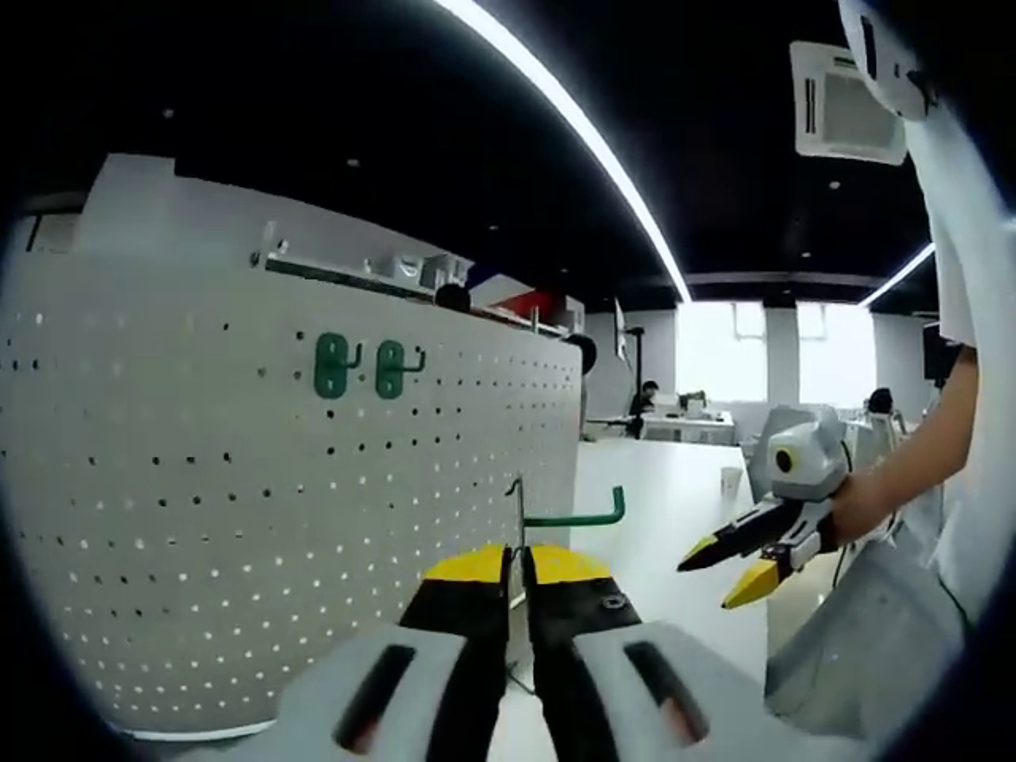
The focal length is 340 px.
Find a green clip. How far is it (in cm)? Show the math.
Pixel: (389, 353)
Opposite edges: (400, 343), (400, 394)
Size in pixels = 394 − 343 = 51 px
Real size ≈ 4.0 cm
Distance from the camera = focal length × real size ÷ size in pixels = 340 × 4.0 ÷ 51 = 26.7 cm
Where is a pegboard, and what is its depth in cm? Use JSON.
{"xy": [291, 535], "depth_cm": 17.8}
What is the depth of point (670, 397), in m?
3.83
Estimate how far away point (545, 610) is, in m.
0.07
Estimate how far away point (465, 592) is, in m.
0.07
